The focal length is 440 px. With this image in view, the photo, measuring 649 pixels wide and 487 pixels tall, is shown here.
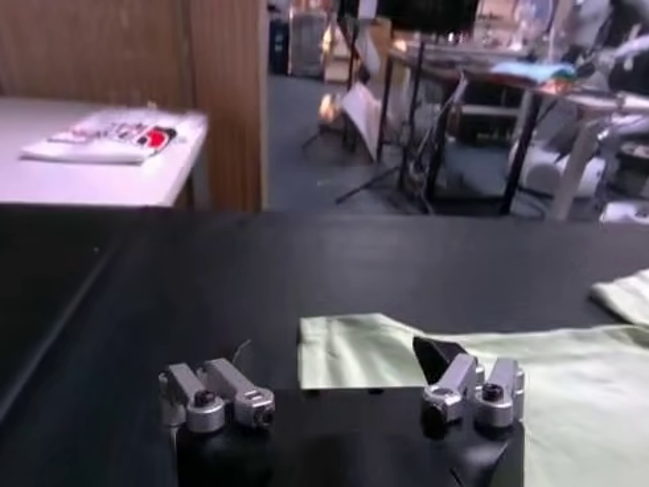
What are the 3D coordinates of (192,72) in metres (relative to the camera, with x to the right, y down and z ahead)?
(-0.387, -0.500, 1.260)

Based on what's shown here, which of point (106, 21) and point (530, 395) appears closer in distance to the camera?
point (530, 395)

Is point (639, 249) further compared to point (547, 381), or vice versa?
point (639, 249)

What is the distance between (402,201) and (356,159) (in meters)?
0.791

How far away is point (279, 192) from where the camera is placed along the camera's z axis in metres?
2.651

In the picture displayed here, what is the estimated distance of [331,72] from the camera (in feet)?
18.912

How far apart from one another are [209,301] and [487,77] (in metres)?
1.906

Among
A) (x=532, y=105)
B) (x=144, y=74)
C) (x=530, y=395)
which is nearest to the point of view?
(x=530, y=395)

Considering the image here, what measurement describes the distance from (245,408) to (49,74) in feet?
4.327

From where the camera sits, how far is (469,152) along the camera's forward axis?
3591mm

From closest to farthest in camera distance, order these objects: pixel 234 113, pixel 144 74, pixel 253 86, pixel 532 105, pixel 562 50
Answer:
pixel 253 86
pixel 234 113
pixel 144 74
pixel 532 105
pixel 562 50

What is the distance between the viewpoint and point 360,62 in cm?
380.2

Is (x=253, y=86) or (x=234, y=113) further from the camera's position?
(x=234, y=113)

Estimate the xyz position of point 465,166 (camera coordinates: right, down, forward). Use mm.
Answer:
(1066, -583, 3291)

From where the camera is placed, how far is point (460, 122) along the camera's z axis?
389.3cm

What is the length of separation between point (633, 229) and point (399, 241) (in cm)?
35.9

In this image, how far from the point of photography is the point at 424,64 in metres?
2.358

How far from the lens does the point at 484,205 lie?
2.633m

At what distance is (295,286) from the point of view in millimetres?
449

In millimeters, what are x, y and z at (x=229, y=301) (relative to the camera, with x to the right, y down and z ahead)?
(-93, 56, 421)

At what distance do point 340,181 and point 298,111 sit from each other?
1.825m

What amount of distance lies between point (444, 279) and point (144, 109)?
30.54 inches

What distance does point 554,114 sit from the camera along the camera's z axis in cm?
343.5
